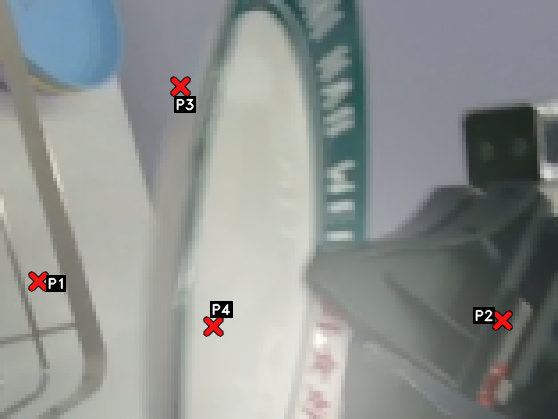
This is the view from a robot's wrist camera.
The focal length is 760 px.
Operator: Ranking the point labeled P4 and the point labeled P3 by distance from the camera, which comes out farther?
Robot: point labeled P3
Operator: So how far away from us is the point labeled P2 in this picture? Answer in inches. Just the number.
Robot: 12.3
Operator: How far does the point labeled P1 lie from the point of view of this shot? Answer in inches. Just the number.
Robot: 20.6
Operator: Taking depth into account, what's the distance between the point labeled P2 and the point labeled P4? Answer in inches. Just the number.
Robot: 5.5
